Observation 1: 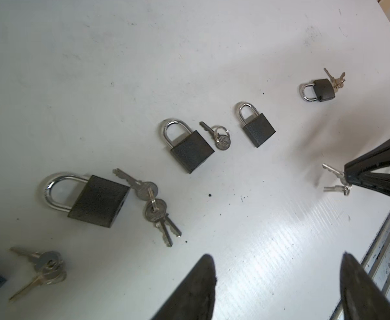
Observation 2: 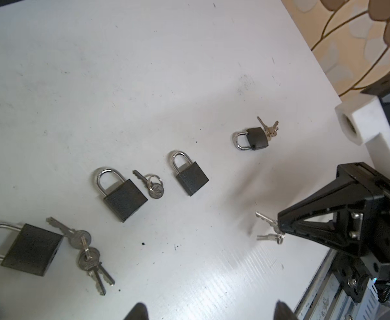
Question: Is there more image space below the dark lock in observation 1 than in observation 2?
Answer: yes

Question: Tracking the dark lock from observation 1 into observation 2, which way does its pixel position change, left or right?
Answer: left

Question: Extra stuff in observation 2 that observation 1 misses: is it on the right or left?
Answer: right

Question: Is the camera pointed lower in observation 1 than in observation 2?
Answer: yes

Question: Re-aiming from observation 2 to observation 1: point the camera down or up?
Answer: down

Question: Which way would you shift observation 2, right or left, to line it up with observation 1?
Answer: right

